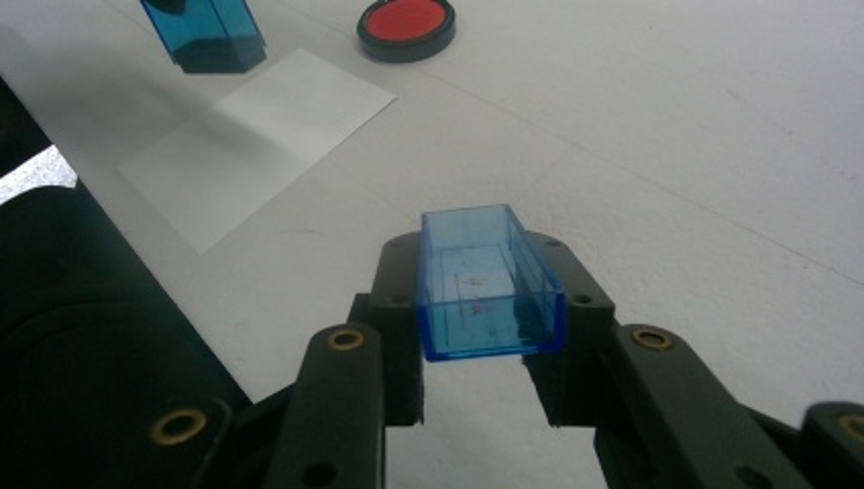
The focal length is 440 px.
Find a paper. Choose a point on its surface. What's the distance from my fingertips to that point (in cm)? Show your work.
Where the fingertips would meet: at (466, 269), depth ≈ 11.2 cm
Paper: at (214, 170), depth ≈ 26.3 cm
Ahead = object depth - fingertip depth = 26.3 - 11.2 = 15.1 cm
Right of the fingertips ≈ -13.7 cm
Down from the fingertips ≈ -5.0 cm
Distance = √(ahead² + right² + down²) = √(15.1² + (-13.7)² + (-5.0)²) = 21.0 cm
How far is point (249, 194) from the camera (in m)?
0.248
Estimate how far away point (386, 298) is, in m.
0.079
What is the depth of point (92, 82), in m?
0.332
